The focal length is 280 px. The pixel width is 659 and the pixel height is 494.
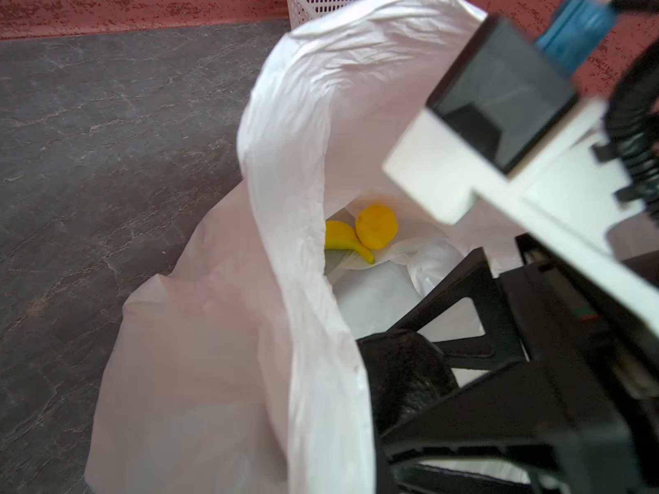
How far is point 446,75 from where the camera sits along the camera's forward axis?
0.070 meters

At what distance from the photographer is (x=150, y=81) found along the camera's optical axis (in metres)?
0.419

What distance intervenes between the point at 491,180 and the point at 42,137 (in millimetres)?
474

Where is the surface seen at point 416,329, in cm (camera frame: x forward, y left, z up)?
(13.9, -4.5, -3.9)

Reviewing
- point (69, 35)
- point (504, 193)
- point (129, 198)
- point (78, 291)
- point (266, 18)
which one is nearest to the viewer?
point (504, 193)

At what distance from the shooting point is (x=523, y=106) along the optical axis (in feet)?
0.211

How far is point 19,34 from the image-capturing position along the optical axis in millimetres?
401

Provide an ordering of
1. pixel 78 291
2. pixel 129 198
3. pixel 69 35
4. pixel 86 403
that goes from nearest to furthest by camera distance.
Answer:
pixel 86 403 < pixel 78 291 < pixel 129 198 < pixel 69 35

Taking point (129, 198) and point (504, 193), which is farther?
point (129, 198)

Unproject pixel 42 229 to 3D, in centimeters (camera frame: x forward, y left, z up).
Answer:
(30.4, 29.0, 1.7)

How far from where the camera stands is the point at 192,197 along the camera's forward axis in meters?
0.358

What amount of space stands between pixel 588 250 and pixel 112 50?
1.930 ft

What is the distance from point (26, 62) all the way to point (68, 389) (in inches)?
15.50

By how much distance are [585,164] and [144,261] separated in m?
0.363

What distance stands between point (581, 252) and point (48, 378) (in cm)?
37.3

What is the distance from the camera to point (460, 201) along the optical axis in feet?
0.249

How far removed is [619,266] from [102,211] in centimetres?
41.7

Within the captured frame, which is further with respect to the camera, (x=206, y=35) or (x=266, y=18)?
(x=266, y=18)

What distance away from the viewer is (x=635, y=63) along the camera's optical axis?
0.210ft

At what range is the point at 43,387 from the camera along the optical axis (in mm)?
253

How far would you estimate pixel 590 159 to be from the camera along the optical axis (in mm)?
74

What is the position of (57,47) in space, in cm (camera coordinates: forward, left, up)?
(40.4, 36.7, 25.4)

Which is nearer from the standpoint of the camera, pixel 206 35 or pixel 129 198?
pixel 129 198
